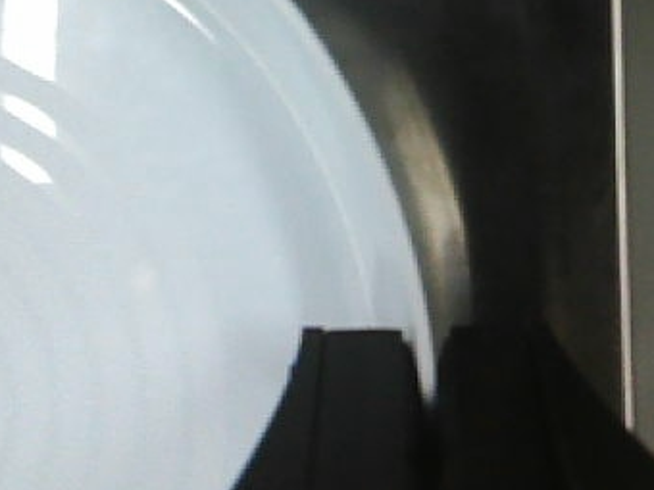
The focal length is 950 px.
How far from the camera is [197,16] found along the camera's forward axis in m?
0.15

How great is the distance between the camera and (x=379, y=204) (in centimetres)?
14.6

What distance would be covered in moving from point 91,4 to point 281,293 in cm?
5.5

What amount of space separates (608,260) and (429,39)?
0.140 ft

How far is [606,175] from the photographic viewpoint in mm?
139

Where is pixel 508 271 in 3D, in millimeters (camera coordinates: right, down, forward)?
(27, 4, 143)

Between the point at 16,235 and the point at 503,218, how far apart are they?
0.258 feet

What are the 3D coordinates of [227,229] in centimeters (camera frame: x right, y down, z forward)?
(-1.6, -0.3, 15.5)

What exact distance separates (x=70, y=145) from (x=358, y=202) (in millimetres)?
49

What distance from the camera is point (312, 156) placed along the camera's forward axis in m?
0.15

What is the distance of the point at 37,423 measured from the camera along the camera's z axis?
16.6 centimetres

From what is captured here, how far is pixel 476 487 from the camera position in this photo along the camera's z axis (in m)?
0.09

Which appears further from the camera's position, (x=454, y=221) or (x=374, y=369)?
(x=454, y=221)

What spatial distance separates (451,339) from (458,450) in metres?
0.02

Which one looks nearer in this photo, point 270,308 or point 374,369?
point 374,369

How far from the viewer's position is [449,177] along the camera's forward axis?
0.471ft

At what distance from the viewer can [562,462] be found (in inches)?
3.42

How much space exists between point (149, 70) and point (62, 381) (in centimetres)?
5.3

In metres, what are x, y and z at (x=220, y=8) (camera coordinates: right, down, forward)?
(-0.017, -0.037, 0.150)

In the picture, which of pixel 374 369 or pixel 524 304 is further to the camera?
pixel 524 304

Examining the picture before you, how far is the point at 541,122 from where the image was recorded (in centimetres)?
14.0
